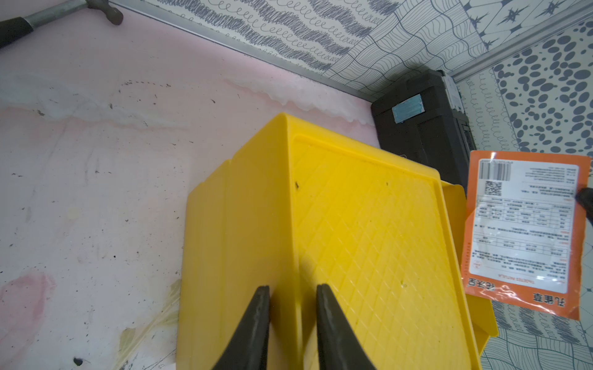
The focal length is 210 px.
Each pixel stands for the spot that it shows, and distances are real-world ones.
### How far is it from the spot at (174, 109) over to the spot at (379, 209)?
28.7 centimetres.

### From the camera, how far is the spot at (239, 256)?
11.3 centimetres.

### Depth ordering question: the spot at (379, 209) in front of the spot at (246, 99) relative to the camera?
Yes.

